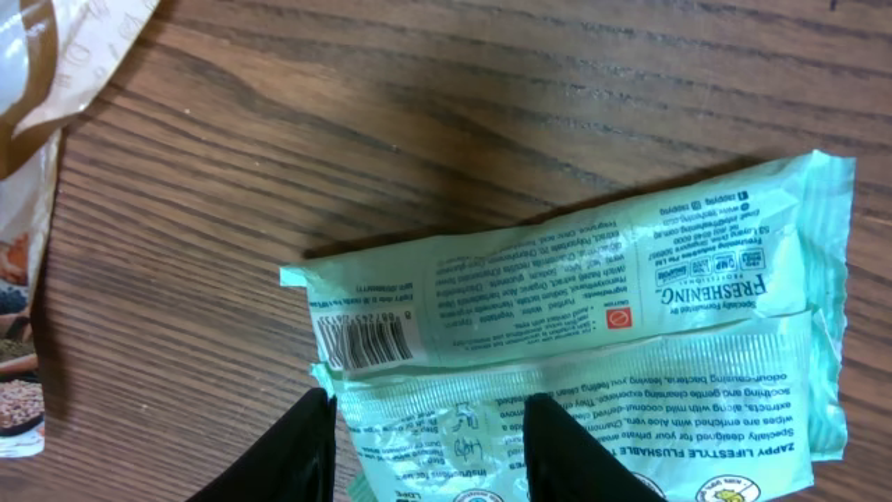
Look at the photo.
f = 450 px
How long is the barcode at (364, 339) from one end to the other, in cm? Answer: Approximately 2.0 centimeters
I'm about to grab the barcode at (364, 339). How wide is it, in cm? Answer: Approximately 1.3 centimeters
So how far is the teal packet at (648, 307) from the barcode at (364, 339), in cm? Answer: Approximately 6.4 centimeters
